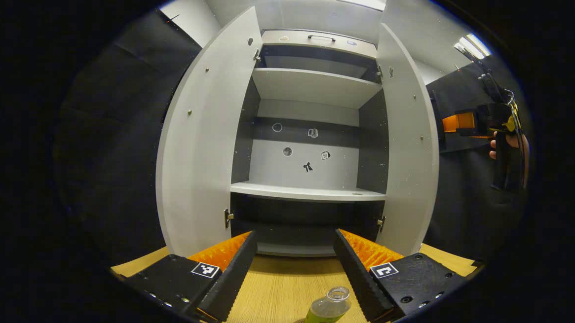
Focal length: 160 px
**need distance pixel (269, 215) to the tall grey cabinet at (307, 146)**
38.7 cm

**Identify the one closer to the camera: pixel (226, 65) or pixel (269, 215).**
pixel (226, 65)

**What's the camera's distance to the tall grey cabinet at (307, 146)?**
69.0 cm

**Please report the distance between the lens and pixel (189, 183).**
22.4 cm

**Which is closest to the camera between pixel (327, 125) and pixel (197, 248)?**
pixel (197, 248)

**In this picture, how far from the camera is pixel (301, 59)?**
56.8 cm

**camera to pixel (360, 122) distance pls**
68.8 cm

